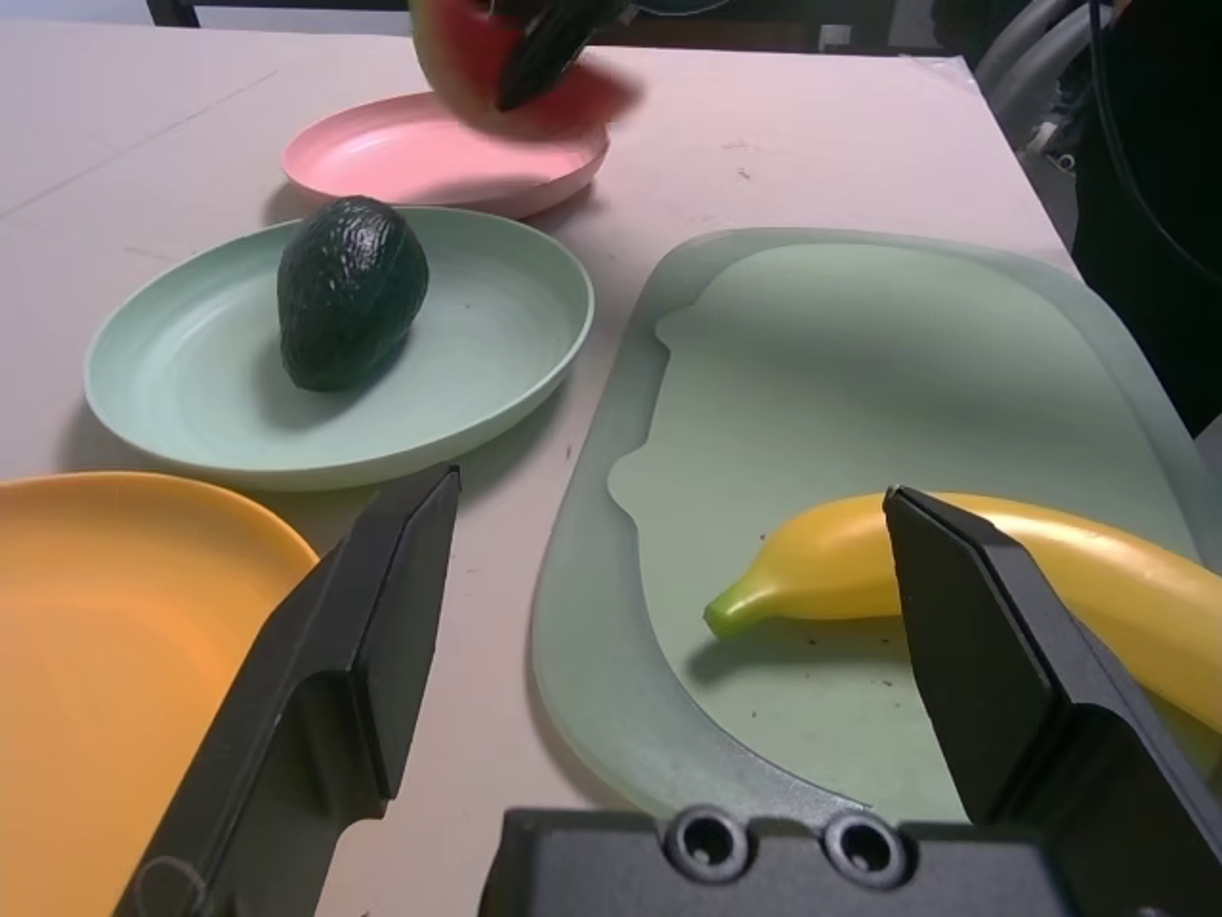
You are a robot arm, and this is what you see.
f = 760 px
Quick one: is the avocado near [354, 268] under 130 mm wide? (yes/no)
Yes
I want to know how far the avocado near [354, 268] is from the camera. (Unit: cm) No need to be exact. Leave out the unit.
29
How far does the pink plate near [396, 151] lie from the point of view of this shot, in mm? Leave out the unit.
485
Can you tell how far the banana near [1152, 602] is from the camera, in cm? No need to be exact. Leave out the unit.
19
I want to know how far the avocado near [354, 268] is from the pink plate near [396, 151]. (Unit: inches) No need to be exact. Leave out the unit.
9
